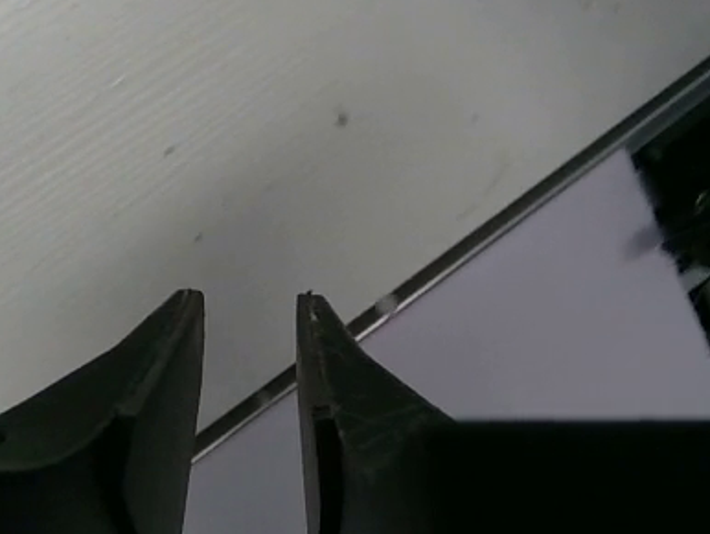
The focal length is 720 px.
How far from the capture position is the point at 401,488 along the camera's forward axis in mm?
43

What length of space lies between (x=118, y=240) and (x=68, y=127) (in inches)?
1.75

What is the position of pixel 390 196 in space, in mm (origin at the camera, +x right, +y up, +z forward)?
(14, 29, 293)

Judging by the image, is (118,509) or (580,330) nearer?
(118,509)

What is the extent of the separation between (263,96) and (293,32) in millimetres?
26

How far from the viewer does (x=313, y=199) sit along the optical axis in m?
0.282

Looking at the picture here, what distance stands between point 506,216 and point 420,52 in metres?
0.080

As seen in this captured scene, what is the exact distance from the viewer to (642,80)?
1.053 ft

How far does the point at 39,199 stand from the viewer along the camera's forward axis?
0.245 metres

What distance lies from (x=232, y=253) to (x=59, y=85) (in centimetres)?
8.8

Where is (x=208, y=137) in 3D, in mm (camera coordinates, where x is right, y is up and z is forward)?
(-54, 48, 260)

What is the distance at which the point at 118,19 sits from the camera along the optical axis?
0.238 metres

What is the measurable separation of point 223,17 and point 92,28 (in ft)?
0.151

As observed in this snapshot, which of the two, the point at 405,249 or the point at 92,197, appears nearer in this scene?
the point at 92,197

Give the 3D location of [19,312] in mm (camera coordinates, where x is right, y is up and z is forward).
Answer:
(-123, -17, 253)

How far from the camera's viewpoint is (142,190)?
10.11 inches

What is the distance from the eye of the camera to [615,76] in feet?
1.034

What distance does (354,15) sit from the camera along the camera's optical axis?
26.7 cm

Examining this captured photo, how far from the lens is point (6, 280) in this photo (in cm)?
24.8

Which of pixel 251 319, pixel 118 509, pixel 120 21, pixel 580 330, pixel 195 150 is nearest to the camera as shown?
pixel 118 509

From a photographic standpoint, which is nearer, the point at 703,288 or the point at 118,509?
the point at 118,509

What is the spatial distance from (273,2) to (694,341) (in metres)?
0.261

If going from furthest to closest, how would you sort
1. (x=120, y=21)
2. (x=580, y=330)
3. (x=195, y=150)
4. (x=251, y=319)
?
(x=580, y=330) → (x=251, y=319) → (x=195, y=150) → (x=120, y=21)
